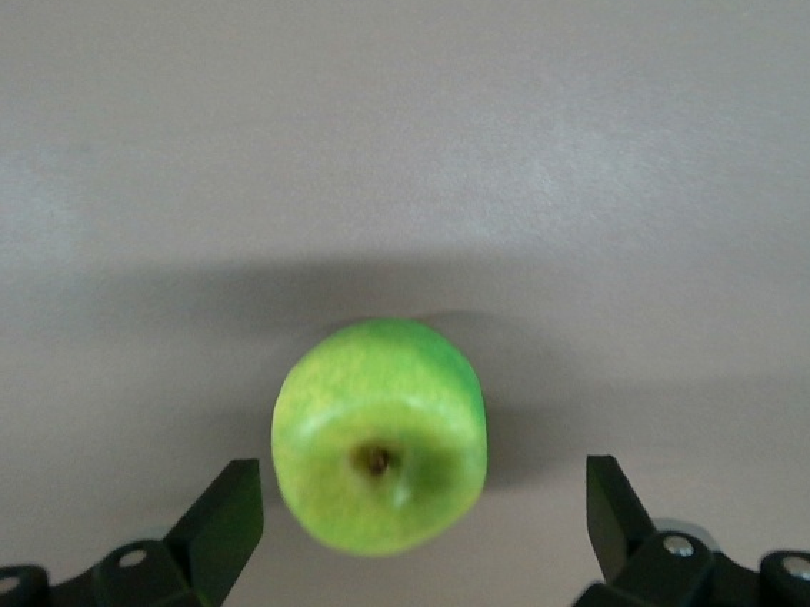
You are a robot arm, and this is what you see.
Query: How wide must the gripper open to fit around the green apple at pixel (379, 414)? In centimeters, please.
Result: 7.1 centimeters.
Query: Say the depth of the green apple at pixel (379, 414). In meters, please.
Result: 0.174 meters.
